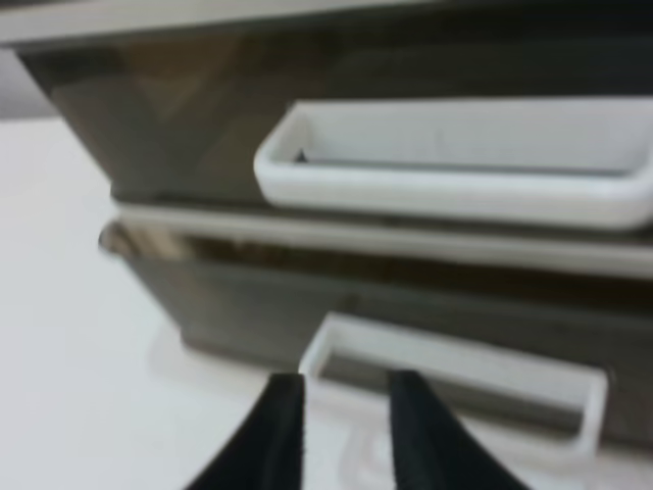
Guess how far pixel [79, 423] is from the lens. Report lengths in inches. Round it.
Depth: 12 in.
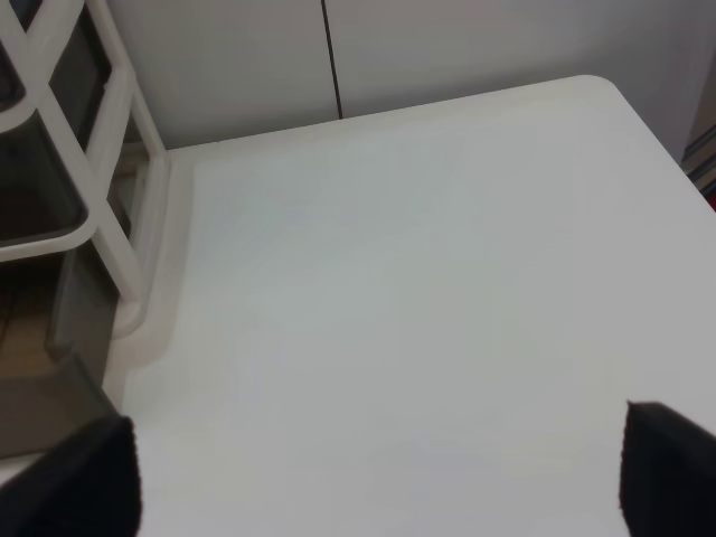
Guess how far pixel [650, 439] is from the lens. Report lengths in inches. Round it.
Depth: 4 in.
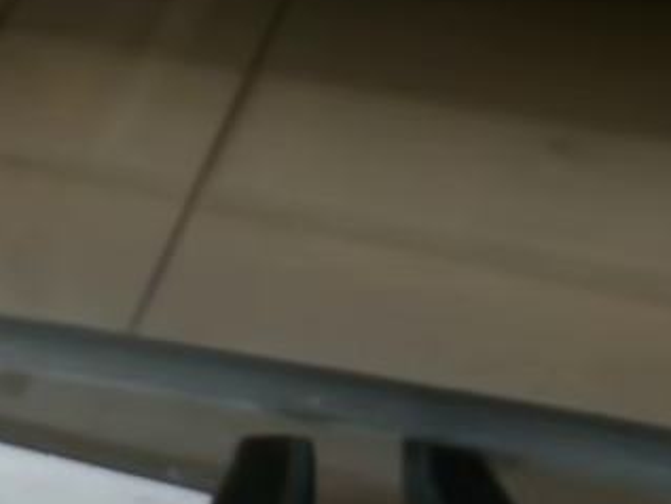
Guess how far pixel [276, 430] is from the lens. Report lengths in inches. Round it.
Depth: 5 in.
